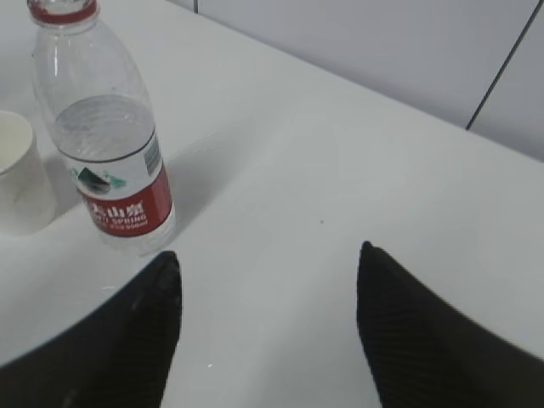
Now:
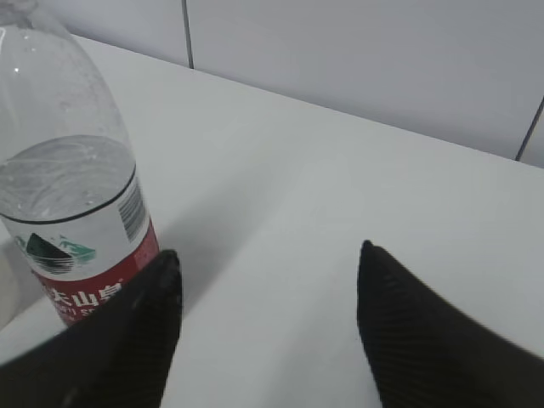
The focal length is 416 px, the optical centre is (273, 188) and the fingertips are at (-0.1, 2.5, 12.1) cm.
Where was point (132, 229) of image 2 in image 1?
[151, 168]
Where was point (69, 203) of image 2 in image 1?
[110, 149]
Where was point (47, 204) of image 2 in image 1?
[95, 149]
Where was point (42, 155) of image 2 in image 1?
[93, 114]
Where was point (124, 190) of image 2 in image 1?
[147, 143]
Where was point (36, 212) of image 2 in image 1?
[88, 154]
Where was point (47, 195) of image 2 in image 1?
[95, 143]
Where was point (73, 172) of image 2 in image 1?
[114, 128]
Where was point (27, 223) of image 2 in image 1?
[81, 161]
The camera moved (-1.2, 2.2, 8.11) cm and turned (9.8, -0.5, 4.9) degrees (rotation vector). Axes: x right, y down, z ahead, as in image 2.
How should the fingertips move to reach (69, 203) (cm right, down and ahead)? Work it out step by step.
Match in image 1: (110, 149)
Lens distortion: small
With the camera's turn undone = (110, 149) rotated by (-9.8, 0.5, -4.9) degrees = (114, 234)
Shift in x = 114 - 69 = 45 px
Pixels from centre = 114 - 273 = -159 px
Depth = (focal length × move right - pixels from centre × move ahead) / shift = (416 × (-1.2) - (-159) × 8.11) / 45 = (-499.2 - (-1289.49)) / 45 = 790.29 / 45 = 17.6 cm
Right of the camera = (x - centre x) × depth / focal length = (69 - 273) × 17.6 / 416 = -8.6 cm
Down from the camera = (y - centre y) × depth / focal length = (203 - 188) × 17.6 / 416 = 0.6 cm
From the fingertips = (right, down, depth) - fingertips = (-8.6, 0.6, 17.6) - (-0.1, 2.5, 12.1) = (-8.5, -1.9, 5.5) cm
Between the fingers? no
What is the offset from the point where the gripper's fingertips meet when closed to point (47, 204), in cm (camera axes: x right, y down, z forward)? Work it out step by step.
Match in image 1: (95, 149)
Lens distortion: small
With the camera's turn undone = (95, 149) rotated by (-9.8, 0.5, -4.9) degrees = (99, 235)
Shift in x = 99 - 47 = 52 px
Pixels from centre = 99 - 273 = -174 px
Depth = (focal length × move right - pixels from centre × move ahead) / shift = (416 × (-1.2) - (-174) × 8.11) / 52 = (-499.2 - (-1411.14)) / 52 = 911.94 / 52 = 17.5 cm
Right of the camera = (x - centre x) × depth / focal length = (47 - 273) × 17.5 / 416 = -9.5 cm
Down from the camera = (y - centre y) × depth / focal length = (204 - 188) × 17.5 / 416 = 0.7 cm
From the fingertips = (right, down, depth) - fingertips = (-9.5, 0.7, 17.5) - (-0.1, 2.5, 12.1) = (-9.4, -1.8, 5.4) cm
Between the fingers? no
